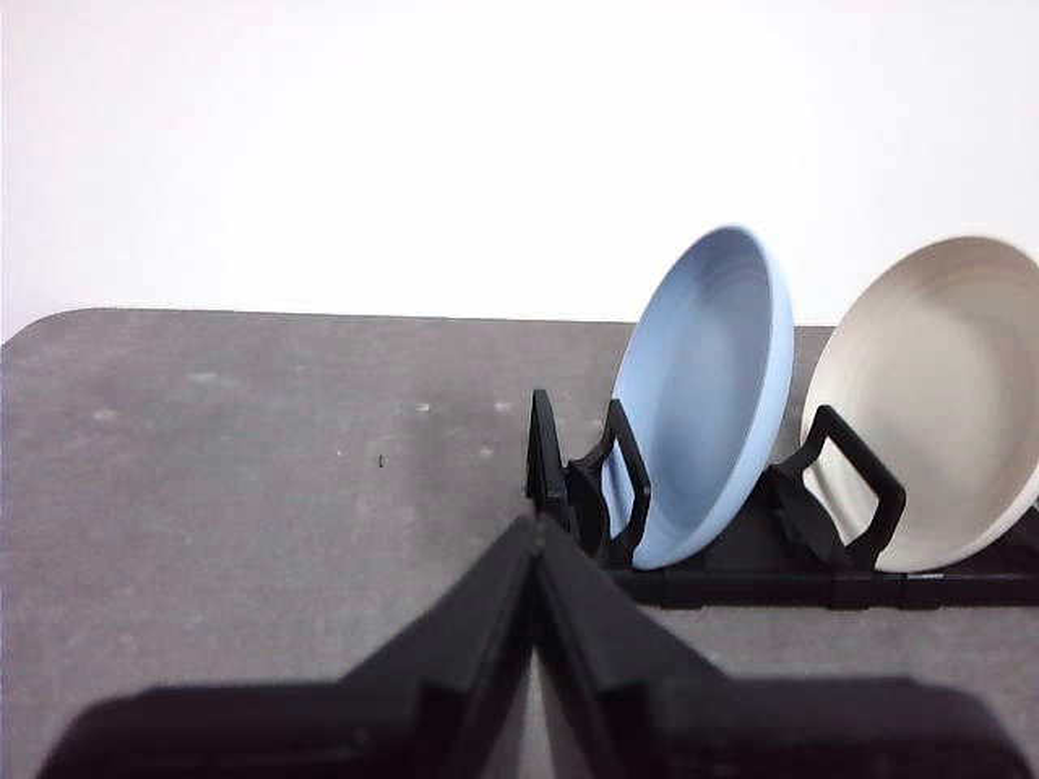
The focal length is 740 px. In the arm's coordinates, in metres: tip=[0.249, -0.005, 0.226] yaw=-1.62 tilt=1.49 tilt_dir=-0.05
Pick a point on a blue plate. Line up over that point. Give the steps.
Blue plate: pixel (702, 388)
Going straight down, the gripper lands: below the picture
Offset right in the picture ≈ 0.112 m
Offset up in the picture ≈ 0.314 m
Picture right, in the arm's axes = (cos(yaw), sin(yaw)) = (cos(-1.62), sin(-1.62)) = (-0.049, -0.999)
Picture up, in the arm's axes = (-sin(yaw), cos(yaw)) = (0.999, -0.049)
Move = offset right · picture right + offset up · picture up = 0.112 · (-0.049, -0.999) + 0.314 · (0.999, -0.049) = (0.308, -0.127) m
Goal = tip + move = (0.249, -0.005) + (0.308, -0.127) = (0.557, -0.132) m
Length of the move = √(0.308² + (-0.127)²) = 0.333 m
Lined up already (within 0.02 m)? 0.333 ≥ 0.02, so no
